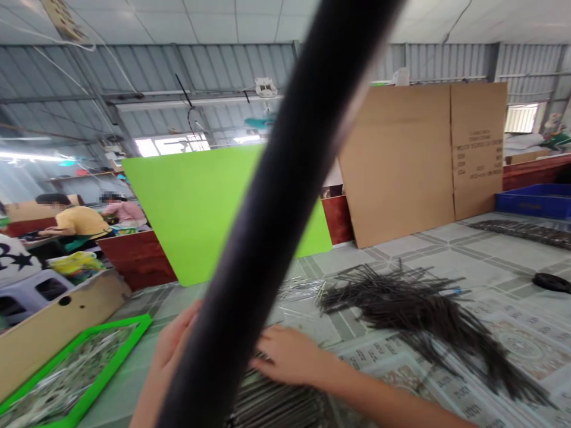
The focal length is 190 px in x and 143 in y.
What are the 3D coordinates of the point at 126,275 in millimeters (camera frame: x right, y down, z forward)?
(-602, 314, 785)

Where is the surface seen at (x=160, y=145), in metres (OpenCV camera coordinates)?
(-1.989, -1.485, 3.271)

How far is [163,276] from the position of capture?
2.637 ft

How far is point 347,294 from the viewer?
0.50 m

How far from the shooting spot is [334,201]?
2.526 feet

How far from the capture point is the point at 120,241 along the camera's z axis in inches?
28.55

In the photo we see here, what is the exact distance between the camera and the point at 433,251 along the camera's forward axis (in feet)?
2.15

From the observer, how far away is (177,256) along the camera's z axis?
28.74 inches

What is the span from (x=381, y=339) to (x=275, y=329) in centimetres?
23.6

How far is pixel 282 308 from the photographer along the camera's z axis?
0.52 m

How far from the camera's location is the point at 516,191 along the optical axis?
0.90 m

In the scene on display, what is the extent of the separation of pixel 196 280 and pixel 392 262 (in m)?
0.76

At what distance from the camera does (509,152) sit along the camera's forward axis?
3.77 metres

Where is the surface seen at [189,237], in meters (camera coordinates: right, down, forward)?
(-0.337, 0.110, 0.709)

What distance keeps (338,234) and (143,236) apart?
2.460 feet

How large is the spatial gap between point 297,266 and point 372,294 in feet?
1.04

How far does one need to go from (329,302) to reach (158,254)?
0.66 metres
